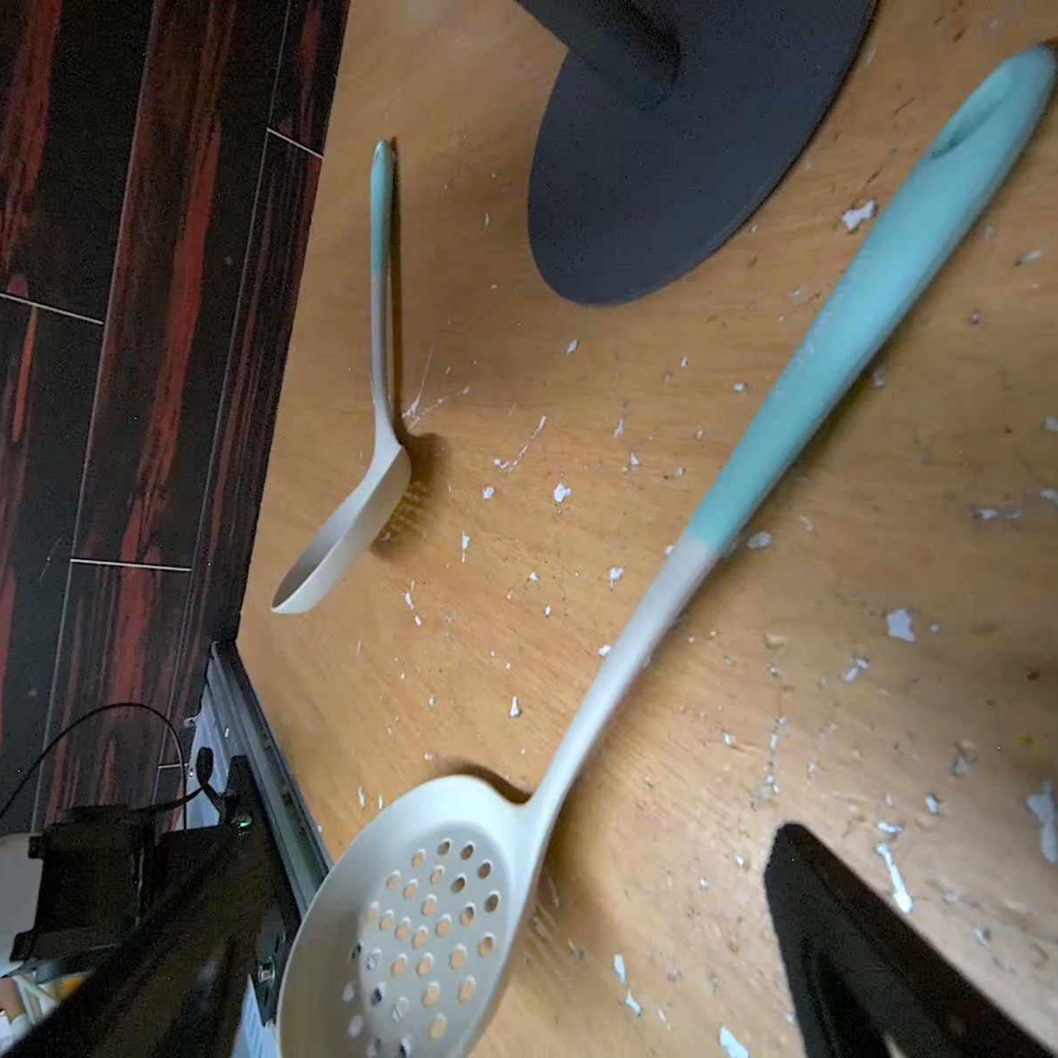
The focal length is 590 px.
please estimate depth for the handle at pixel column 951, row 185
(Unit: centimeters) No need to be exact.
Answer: 12
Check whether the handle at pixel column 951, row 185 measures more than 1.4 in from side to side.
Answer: no
